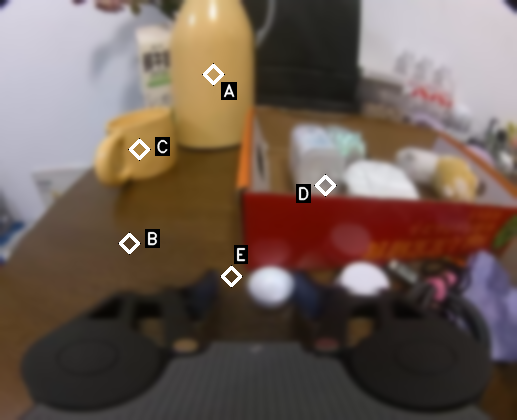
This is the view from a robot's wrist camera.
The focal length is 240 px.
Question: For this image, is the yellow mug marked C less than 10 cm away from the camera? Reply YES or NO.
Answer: NO.

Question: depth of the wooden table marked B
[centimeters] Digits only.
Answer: 20.1

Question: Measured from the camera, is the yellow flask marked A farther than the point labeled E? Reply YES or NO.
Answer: YES.

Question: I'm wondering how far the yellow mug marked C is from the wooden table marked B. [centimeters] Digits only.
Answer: 13.0

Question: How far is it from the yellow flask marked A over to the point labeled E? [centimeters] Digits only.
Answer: 27.9

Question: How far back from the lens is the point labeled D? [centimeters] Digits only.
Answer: 22.0

